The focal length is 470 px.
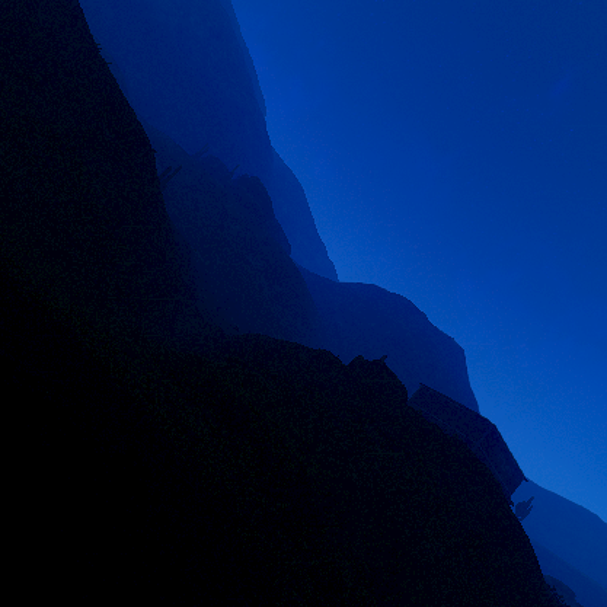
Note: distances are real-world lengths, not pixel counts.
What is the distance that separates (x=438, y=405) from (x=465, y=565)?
80.8 feet

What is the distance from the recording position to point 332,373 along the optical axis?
1155 inches

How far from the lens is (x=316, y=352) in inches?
1263

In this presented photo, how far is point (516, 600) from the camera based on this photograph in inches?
877

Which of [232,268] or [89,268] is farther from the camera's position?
[232,268]

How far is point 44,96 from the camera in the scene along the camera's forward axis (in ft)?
75.7

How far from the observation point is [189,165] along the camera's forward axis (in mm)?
63000

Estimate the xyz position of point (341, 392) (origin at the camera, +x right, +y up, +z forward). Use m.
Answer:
(2.08, -5.10, 27.25)

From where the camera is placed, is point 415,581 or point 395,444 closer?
point 415,581

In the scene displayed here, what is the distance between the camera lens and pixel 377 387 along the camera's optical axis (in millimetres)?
30374

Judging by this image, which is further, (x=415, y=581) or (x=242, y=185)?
(x=242, y=185)

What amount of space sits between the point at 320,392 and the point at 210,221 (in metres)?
38.4

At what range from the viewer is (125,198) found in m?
26.6

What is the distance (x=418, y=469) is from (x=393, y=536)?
15.2 feet

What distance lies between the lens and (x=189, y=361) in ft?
65.7

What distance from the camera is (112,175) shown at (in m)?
25.5

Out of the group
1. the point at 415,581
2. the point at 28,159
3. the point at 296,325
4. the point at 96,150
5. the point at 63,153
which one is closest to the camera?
the point at 415,581

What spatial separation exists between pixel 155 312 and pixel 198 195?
35.0 metres

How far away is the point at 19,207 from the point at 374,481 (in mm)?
20594

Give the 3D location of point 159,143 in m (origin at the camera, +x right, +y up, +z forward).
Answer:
(-20.21, 22.32, 62.90)

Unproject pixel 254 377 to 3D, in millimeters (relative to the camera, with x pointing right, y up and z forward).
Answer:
(-2659, -3879, 24300)

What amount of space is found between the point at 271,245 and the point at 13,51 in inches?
1729

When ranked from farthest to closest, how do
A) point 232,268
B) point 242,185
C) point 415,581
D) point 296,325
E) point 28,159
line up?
point 242,185 > point 296,325 > point 232,268 > point 28,159 > point 415,581
